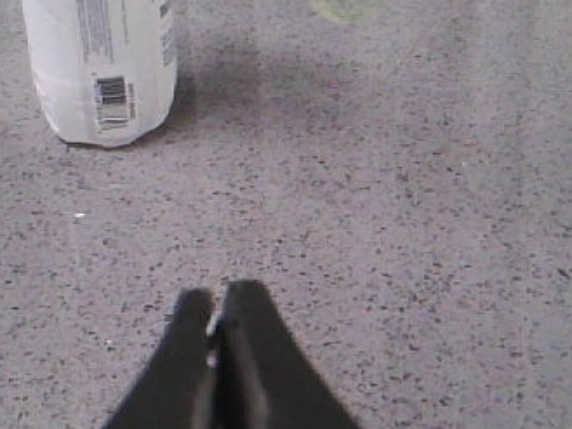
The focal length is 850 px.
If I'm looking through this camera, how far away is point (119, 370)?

About 0.324 m.

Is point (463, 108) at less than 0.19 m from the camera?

No.

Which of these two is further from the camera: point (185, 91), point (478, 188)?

Point (185, 91).

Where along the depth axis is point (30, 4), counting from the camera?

About 0.384 m.

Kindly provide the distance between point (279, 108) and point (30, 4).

About 0.146 m.

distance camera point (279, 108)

About 0.465 m.

